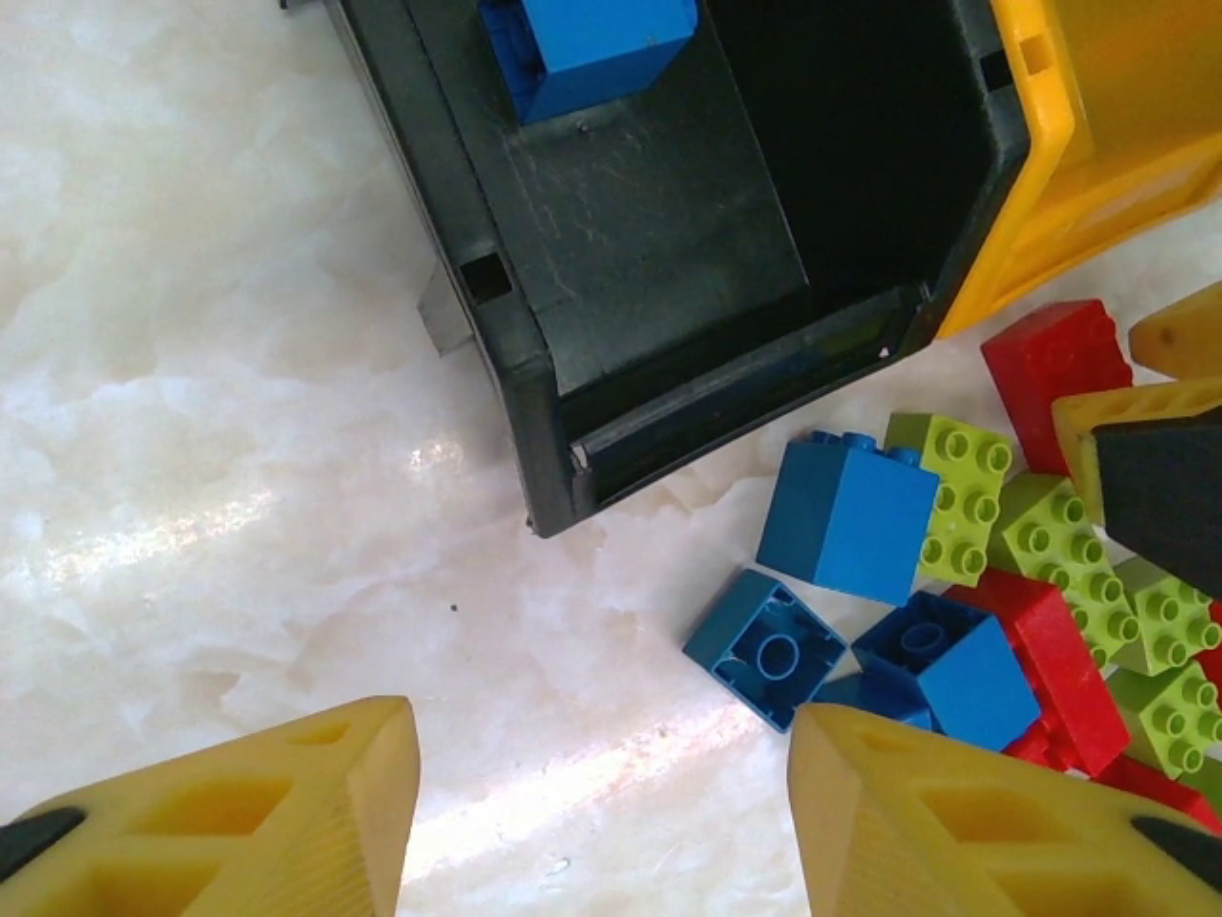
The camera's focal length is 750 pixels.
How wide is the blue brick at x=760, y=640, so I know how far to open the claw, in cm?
3.8
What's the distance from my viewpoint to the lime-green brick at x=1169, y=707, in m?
0.256
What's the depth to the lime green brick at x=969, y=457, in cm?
22.6
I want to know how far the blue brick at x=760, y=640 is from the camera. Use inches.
8.3
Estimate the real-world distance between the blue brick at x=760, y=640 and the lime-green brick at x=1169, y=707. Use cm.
16.2
